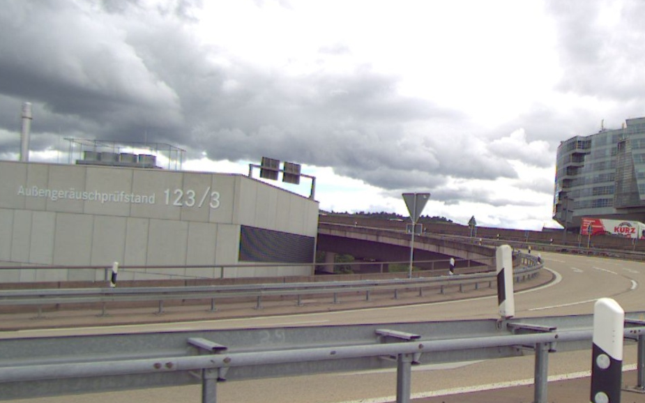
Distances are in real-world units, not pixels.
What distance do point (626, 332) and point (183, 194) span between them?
57.0 meters

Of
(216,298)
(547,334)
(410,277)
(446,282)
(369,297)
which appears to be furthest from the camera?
(446,282)

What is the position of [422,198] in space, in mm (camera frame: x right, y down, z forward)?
(3486, -105, 23750)

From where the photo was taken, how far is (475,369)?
7.11 meters

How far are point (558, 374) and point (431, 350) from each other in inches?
78.8

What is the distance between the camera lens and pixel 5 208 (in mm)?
62610

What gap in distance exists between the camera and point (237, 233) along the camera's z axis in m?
57.4

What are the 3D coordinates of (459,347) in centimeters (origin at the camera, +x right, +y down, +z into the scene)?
(108, 110, 522)

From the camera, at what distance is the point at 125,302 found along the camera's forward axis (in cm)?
1758

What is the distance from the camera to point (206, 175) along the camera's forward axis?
57943mm

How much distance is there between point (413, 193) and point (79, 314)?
12.2m

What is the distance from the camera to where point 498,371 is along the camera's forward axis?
701 cm

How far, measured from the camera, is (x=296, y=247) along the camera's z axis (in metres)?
72.7

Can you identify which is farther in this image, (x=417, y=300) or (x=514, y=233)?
(x=514, y=233)

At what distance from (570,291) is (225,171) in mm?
38298

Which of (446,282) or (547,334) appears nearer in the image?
(547,334)

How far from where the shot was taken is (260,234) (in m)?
62.5

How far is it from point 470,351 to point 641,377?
183 centimetres

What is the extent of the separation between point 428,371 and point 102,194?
186ft

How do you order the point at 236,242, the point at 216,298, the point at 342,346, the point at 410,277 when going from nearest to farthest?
the point at 342,346 < the point at 216,298 < the point at 410,277 < the point at 236,242

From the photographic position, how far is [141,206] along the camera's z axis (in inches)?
2332

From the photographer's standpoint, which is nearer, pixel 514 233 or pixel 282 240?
pixel 282 240

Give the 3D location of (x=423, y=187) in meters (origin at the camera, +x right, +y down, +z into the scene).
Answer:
(3.54, -0.47, 23.80)
